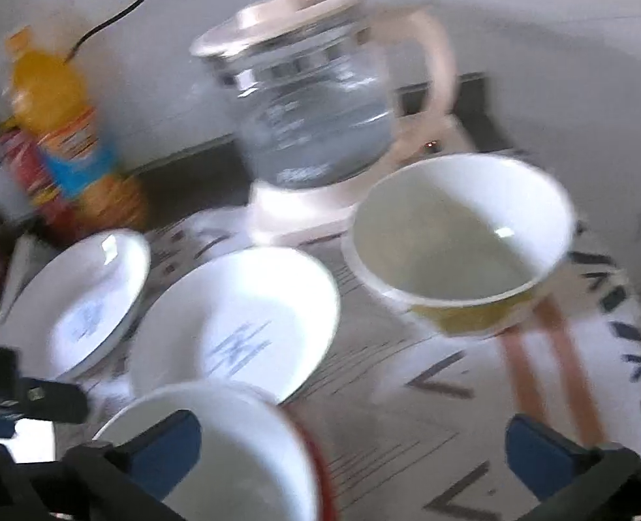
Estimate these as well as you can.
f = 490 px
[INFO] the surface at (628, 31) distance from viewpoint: 49.4 cm
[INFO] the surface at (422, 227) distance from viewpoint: 38.9 cm
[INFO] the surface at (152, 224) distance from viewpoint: 57.2 cm
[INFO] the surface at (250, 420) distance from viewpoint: 25.2 cm
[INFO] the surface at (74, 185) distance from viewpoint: 51.1 cm
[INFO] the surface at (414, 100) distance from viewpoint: 55.0 cm
